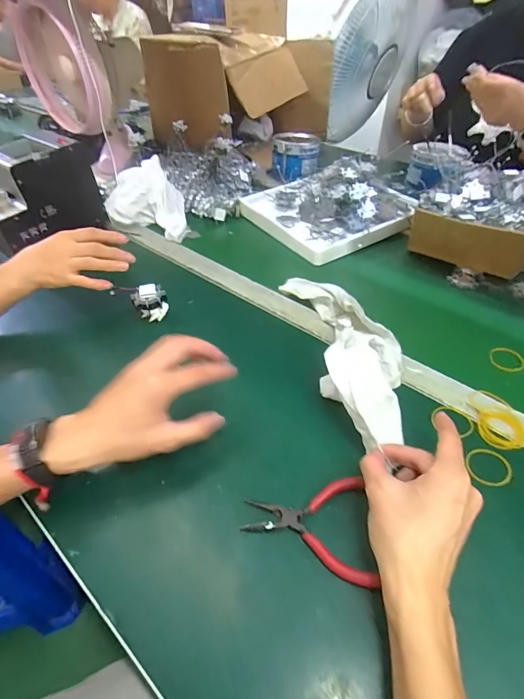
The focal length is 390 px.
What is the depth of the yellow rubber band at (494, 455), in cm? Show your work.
Edges: (467, 467), (511, 467)
Actual span ~ 4.2 cm
Apparent span = 511 - 467 = 44 px
Distance = focal length * actual span / apparent span = 390 * 4.2 / 44 = 37.2 cm
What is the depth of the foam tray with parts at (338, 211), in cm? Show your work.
Edges: (239, 205), (416, 201)
Actual span ~ 32.9 cm
Apparent span = sqrt((416 - 239)**2 + (205 - 201)**2) = 177 px
Distance = focal length * actual span / apparent span = 390 * 32.9 / 177 = 72.5 cm
